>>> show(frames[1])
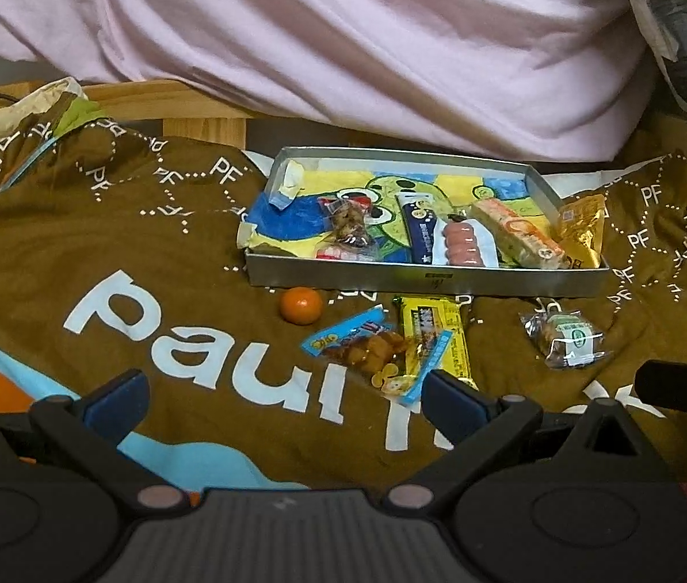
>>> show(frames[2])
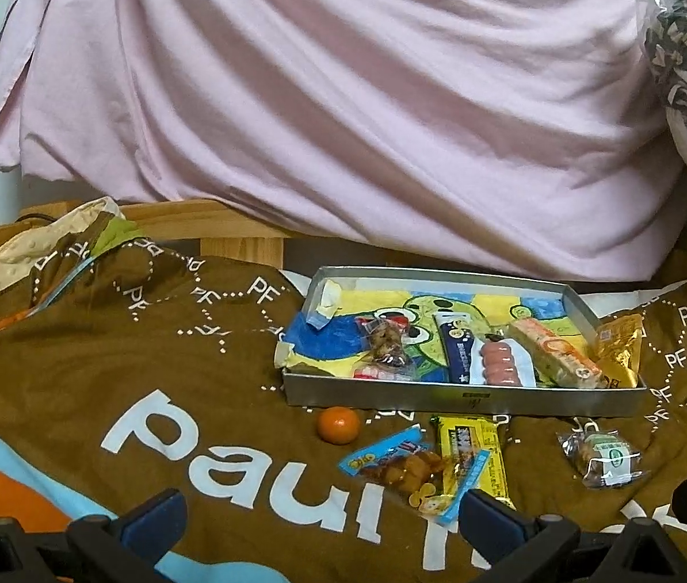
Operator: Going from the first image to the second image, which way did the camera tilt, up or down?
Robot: up
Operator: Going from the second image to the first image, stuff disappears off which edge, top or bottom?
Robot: top
